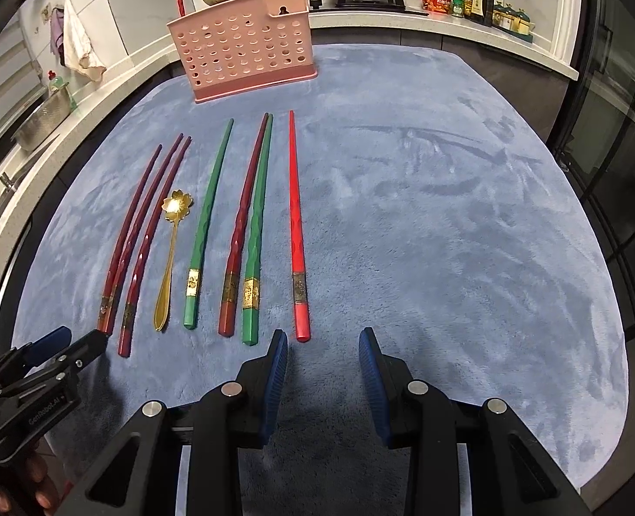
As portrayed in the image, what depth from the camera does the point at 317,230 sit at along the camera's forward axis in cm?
17.7

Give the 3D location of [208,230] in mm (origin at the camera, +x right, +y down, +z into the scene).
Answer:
(-82, -21, 190)

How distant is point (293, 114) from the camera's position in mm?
261

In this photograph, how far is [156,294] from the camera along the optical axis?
6.59 inches

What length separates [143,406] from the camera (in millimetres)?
61

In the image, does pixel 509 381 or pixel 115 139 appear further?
pixel 115 139

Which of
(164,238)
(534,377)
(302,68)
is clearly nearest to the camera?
(534,377)

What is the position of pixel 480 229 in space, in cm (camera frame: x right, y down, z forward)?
(11.3, -2.1, 16.3)

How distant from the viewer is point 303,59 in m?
0.29

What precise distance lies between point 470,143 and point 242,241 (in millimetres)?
225

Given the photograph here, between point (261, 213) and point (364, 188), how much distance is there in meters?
0.08

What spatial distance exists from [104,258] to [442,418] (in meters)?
0.28

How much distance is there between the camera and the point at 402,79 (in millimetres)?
298

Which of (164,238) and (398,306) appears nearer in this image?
(398,306)

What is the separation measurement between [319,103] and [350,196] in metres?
0.16

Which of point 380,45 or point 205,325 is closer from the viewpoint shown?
point 205,325

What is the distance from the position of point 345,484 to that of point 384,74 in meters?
0.43

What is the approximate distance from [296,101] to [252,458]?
33.6 cm

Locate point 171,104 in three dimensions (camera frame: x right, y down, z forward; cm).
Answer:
(-24.8, -26.4, 35.5)

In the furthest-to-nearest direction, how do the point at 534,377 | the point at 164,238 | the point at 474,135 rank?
the point at 474,135 → the point at 164,238 → the point at 534,377

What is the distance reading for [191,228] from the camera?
7.66 inches

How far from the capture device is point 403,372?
8.7 cm

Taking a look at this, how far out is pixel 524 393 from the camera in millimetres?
103
